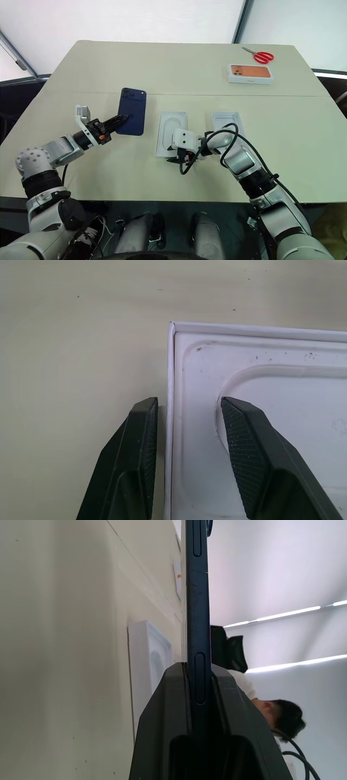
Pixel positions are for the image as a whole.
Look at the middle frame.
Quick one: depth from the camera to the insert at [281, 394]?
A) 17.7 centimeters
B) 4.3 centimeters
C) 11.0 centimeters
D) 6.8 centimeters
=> C) 11.0 centimeters
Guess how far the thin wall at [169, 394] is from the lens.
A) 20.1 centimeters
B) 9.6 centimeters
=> B) 9.6 centimeters
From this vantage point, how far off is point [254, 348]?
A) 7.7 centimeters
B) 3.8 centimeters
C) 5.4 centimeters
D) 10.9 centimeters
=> D) 10.9 centimeters
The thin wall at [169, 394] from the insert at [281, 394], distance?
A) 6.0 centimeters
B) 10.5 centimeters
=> A) 6.0 centimeters
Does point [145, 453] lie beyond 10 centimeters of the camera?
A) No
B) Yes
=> A) No
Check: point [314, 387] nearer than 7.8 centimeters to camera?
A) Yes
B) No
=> B) No
